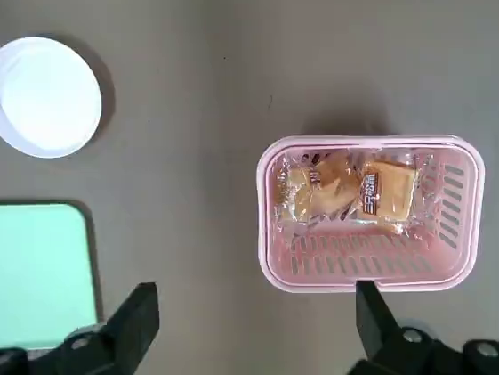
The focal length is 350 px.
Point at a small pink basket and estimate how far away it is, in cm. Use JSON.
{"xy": [335, 255], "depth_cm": 51.1}
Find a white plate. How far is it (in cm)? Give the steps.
Pixel: (47, 96)
Edges: (47, 38), (47, 158)
Size in the image = 158 - 38 = 120 px
True size ≈ 18.5 cm
Depth = focal length × true size / size in the image = 350 × 18.5 / 120 = 54.0 cm
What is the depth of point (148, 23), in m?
0.53
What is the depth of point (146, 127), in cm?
55.8
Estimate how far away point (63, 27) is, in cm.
53.0
